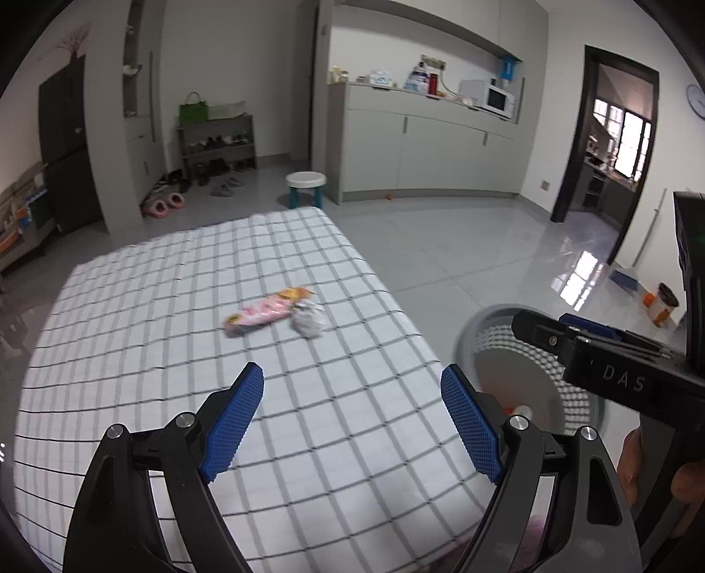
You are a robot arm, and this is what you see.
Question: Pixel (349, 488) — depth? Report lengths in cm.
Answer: approximately 19.6 centimetres

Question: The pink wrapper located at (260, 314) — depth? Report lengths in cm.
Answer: approximately 32.6 centimetres

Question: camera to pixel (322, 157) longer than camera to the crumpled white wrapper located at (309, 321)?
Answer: yes

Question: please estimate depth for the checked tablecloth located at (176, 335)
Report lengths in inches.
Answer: approximately 12.1 inches

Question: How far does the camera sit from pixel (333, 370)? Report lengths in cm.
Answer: approximately 29.5 centimetres

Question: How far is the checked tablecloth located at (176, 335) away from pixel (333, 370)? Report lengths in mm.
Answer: approximately 219 millimetres

